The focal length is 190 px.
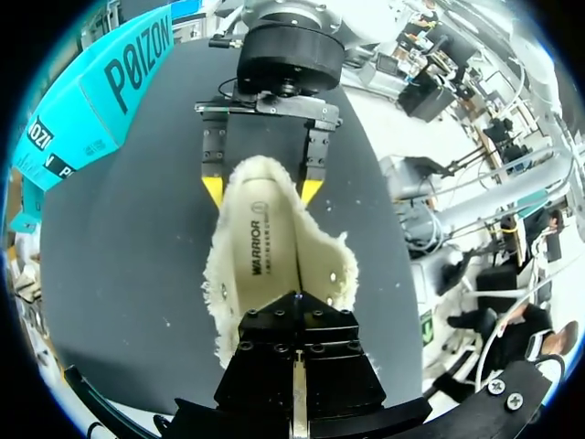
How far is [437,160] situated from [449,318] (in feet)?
5.222

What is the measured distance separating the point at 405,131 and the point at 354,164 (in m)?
1.818

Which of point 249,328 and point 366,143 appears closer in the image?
point 249,328

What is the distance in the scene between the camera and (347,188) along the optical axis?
25.2cm

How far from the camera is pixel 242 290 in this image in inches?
6.07

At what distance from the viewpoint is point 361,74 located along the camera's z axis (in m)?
1.317

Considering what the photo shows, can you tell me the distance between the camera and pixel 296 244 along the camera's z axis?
6.62 inches

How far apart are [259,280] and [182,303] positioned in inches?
3.71

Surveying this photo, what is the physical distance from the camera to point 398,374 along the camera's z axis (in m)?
0.201

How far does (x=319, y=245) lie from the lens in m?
0.132

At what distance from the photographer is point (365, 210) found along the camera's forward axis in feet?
0.822

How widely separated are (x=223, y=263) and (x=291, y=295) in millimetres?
57

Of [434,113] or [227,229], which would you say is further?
[434,113]

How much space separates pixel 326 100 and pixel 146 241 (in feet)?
1.166

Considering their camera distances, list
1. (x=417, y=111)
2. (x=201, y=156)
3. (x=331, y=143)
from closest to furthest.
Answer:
(x=201, y=156)
(x=331, y=143)
(x=417, y=111)

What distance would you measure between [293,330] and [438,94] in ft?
7.272

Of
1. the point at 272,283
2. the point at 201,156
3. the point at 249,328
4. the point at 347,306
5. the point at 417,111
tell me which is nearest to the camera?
the point at 249,328

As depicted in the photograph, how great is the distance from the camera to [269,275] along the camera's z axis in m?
0.161

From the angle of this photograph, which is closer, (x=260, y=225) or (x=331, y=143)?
(x=260, y=225)

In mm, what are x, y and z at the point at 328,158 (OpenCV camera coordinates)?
(44, -92, 257)

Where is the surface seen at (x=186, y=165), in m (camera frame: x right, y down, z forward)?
(-0.135, -0.073, 0.202)

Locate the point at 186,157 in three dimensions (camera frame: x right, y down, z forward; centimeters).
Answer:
(-13.8, -8.4, 20.5)

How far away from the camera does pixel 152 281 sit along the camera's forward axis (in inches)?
6.30
